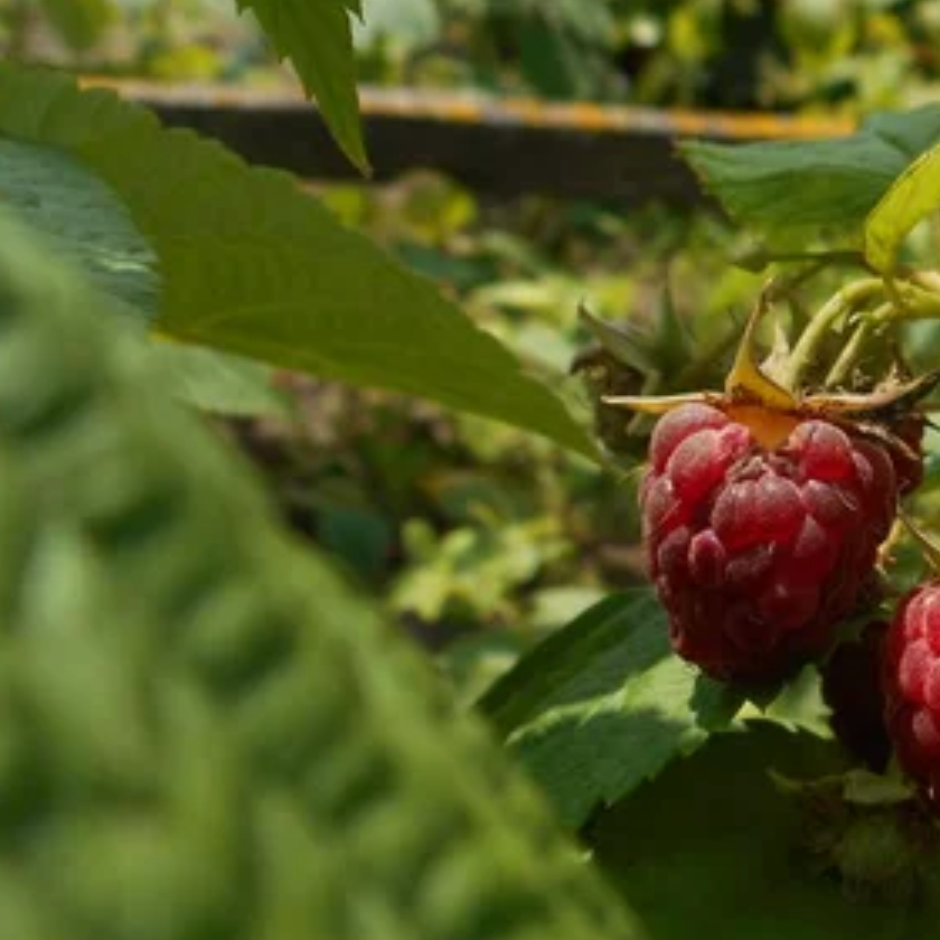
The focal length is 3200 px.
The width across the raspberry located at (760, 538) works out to 2 cm.
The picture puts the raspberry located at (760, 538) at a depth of 22 cm.
